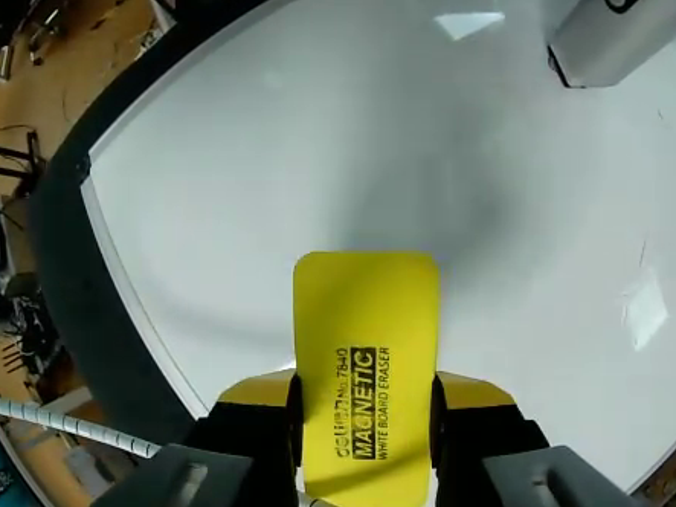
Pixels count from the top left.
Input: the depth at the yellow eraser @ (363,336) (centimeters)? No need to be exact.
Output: 9
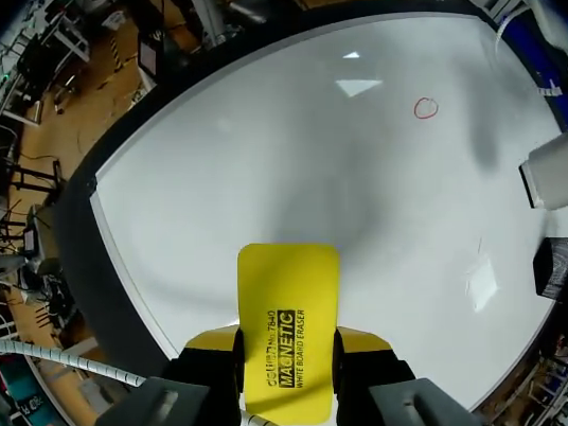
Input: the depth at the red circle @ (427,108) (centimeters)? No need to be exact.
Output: 19
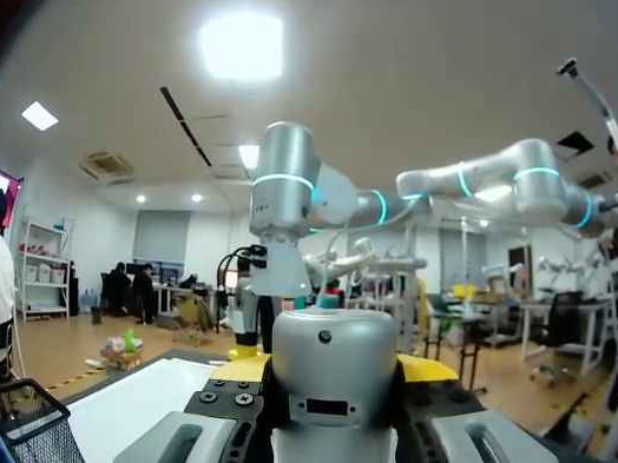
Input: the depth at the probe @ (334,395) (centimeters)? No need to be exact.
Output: 7
